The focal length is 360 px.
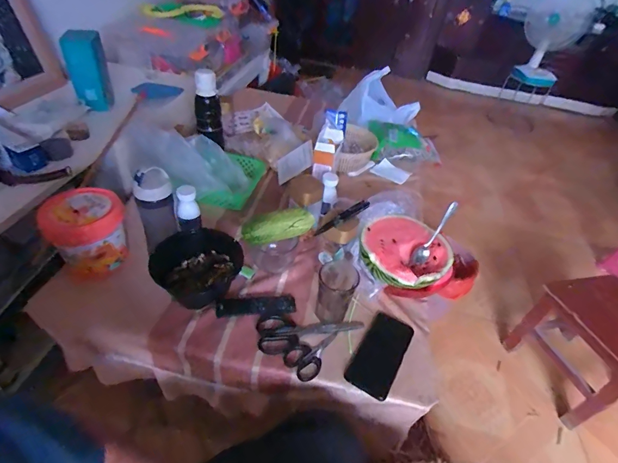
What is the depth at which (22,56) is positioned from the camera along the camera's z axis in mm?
1069

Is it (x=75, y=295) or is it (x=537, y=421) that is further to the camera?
(x=537, y=421)

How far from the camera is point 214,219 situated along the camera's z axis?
89.8 centimetres

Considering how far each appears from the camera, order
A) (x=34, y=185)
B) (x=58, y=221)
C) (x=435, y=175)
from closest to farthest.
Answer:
(x=58, y=221) < (x=34, y=185) < (x=435, y=175)

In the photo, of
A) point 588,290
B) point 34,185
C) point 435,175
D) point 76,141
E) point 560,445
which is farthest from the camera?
point 435,175

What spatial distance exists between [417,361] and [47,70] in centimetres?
121.2

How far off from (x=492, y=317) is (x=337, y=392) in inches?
34.49

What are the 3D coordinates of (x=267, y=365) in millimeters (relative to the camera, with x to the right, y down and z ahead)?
(-71, 229, 620)

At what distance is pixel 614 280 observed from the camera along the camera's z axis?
1060 millimetres

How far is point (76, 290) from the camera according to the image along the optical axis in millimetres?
753

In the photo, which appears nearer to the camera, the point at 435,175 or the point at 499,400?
the point at 499,400

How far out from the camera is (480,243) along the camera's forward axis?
1511 millimetres

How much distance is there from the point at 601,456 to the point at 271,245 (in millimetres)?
1047

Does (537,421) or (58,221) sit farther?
(537,421)

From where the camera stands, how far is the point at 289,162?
102.0cm

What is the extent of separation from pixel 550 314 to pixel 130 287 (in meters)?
1.215

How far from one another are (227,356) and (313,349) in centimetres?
15.0

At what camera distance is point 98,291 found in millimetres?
781

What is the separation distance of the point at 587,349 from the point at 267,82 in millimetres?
1870

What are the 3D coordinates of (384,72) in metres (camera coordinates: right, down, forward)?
(0.256, -0.538, 1.221)

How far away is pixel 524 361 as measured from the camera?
3.782ft

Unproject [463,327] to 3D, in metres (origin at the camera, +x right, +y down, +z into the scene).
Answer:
(0.534, 0.334, 1.255)

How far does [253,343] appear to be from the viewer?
0.658m
